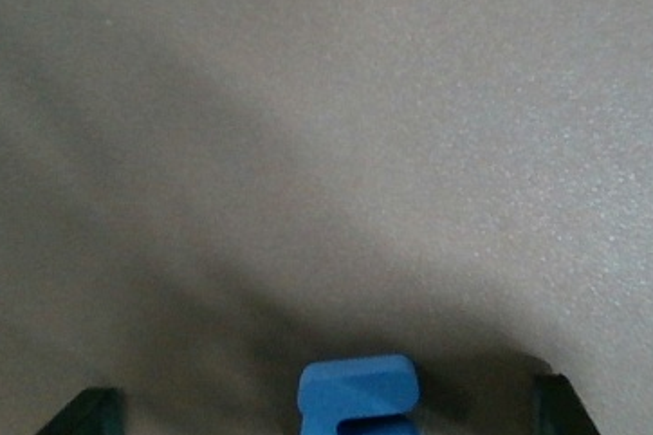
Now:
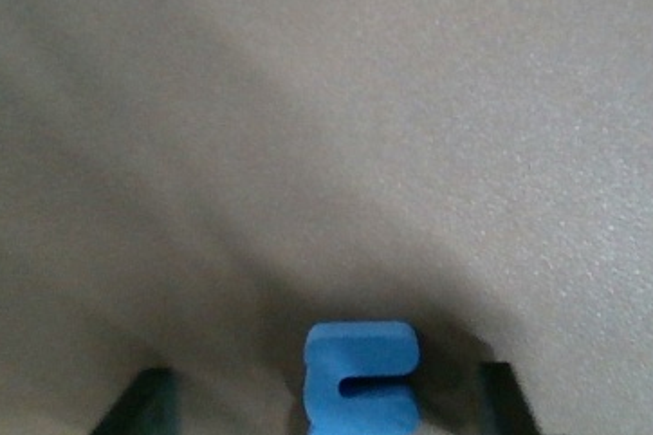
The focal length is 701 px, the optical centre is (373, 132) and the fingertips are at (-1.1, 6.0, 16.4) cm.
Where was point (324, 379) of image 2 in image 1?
[322, 422]
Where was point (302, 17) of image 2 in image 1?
[267, 43]
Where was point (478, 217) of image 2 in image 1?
[470, 238]
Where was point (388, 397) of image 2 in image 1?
out of view
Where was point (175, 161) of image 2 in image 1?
[146, 204]
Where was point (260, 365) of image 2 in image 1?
[253, 412]
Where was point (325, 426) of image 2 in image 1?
out of view
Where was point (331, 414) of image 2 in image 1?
out of view
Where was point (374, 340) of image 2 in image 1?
[371, 377]
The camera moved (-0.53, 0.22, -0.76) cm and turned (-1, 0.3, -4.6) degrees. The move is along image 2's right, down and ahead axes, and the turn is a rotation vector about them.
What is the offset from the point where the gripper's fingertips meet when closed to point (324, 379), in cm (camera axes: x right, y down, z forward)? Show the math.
Same point in image 1: (322, 422)
Lens distortion: small
With the camera's turn undone = (322, 422) rotated by (1, -0.3, 4.6) degrees = (296, 403)
Disparity in x = 296 - 324 = -28 px
Pixels from centre = 296 - 373 = -77 px
Depth = (focal length · move right - pixels from centre · move ahead) / disparity = (701 · (-0.53) - (-77) · (-0.76)) / (-28) = (-371.53 - 58.52) / (-28) = -430.05 / (-28) = 15.4 cm
Right of the camera = (x - centre x) · depth / focal length = (324 - 373) · 15.4 / 701 = -1.1 cm
Down from the camera = (y - centre y) · depth / focal length = (379 - 132) · 15.4 / 701 = 5.4 cm
From the fingertips = (right, down, depth) - fingertips = (-1.1, 5.4, 15.4) - (-1.1, 6.0, 16.4) = (0.0, -0.6, -1.0) cm
Would closing now pinch that exact spot? yes
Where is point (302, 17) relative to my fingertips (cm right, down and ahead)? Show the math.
Same point in image 1: (267, 43)
Lens distortion: small
With the camera's turn undone = (267, 43) rotated by (1, -0.3, 4.6) degrees = (271, 22)
Disparity in x = 271 - 302 = -31 px
Pixels from centre = 271 - 373 = -102 px
Depth = (focal length · move right - pixels from centre · move ahead) / disparity = (701 · (-0.53) - (-102) · (-0.76)) / (-31) = (-371.53 - 77.52) / (-31) = -449.05 / (-31) = 14.5 cm
Right of the camera = (x - centre x) · depth / focal length = (302 - 373) · 14.5 / 701 = -1.5 cm
Down from the camera = (y - centre y) · depth / focal length = (17 - 132) · 14.5 / 701 = -2.4 cm
From the fingertips = (right, down, depth) - fingertips = (-1.5, -2.4, 14.5) - (-1.1, 6.0, 16.4) = (-0.4, -8.4, -1.9) cm
Would closing now pinch that exact spot? no
